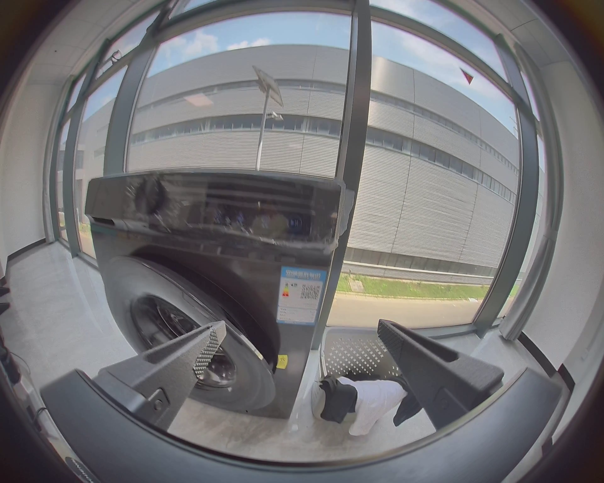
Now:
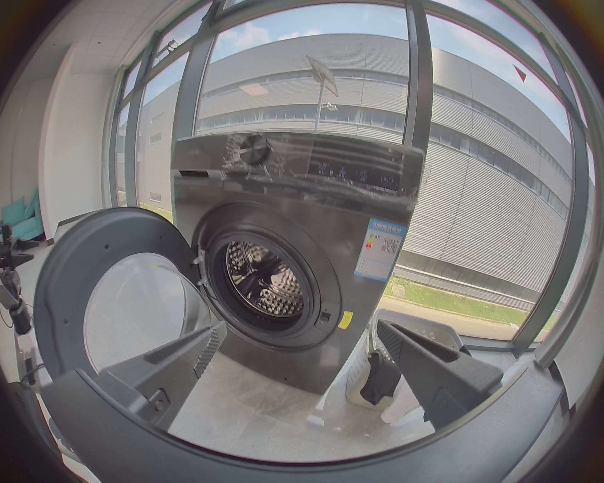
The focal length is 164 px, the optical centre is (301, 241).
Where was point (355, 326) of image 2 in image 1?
[294, 365]
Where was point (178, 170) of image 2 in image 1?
[90, 215]
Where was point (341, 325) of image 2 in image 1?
[279, 366]
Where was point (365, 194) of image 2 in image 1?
[268, 243]
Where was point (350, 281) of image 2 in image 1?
[275, 329]
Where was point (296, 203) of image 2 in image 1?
[198, 255]
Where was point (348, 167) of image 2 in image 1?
[246, 212]
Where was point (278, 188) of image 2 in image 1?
[177, 240]
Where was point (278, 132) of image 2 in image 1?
[171, 172]
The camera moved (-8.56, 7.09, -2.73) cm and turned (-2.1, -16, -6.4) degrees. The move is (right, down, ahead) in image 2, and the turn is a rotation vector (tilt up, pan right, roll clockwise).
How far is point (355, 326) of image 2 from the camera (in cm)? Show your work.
In image 1: (294, 365)
Lens distortion: too large to triangulate
Depth by eye ≈ 36.0 cm
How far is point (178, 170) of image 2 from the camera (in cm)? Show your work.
In image 1: (90, 215)
Lens distortion: too large to triangulate
Depth by eye ≈ 36.6 cm
